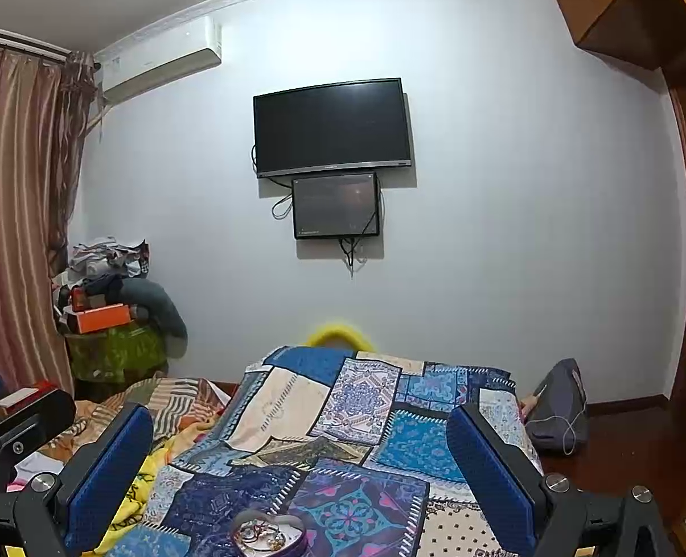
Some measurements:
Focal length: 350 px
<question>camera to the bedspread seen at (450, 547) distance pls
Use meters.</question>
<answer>around 0.35 m</answer>
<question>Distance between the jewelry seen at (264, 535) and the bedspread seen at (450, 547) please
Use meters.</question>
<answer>around 0.25 m</answer>
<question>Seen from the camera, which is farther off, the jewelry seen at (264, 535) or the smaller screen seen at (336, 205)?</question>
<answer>the smaller screen</answer>
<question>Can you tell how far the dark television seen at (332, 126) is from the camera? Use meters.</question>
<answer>around 1.52 m</answer>
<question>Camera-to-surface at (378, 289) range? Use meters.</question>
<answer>around 1.65 m</answer>
